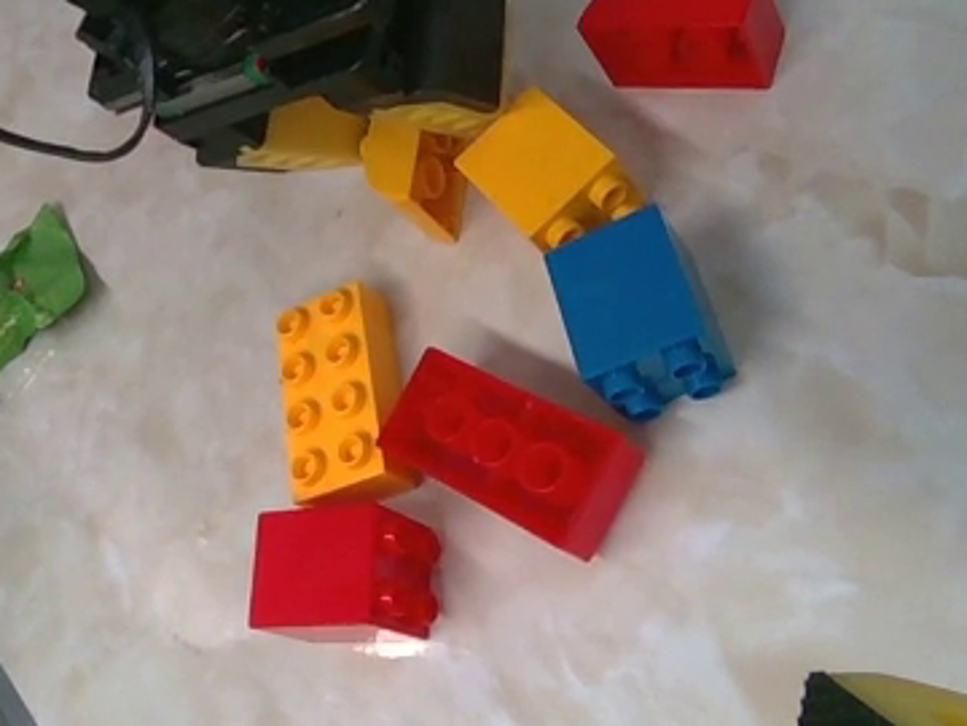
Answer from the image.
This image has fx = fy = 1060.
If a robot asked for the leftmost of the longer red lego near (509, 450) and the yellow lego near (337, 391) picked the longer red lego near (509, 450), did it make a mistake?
yes
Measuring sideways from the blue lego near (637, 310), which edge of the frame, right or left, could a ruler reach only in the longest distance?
left
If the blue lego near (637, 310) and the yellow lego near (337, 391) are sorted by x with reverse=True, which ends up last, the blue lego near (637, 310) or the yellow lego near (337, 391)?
the yellow lego
